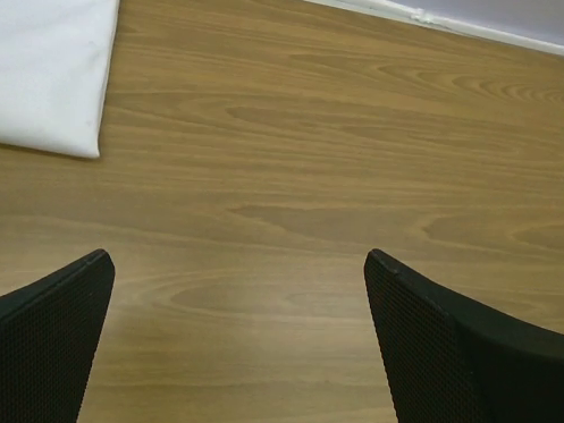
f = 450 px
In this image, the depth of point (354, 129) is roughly 44.1 centimeters.
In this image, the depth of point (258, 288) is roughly 37.2 centimeters.
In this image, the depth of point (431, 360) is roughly 9.7 centimeters.
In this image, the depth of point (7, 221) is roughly 32.4 centimeters.
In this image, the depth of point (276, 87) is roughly 42.5 centimeters.
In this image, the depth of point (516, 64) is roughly 53.5 centimeters.
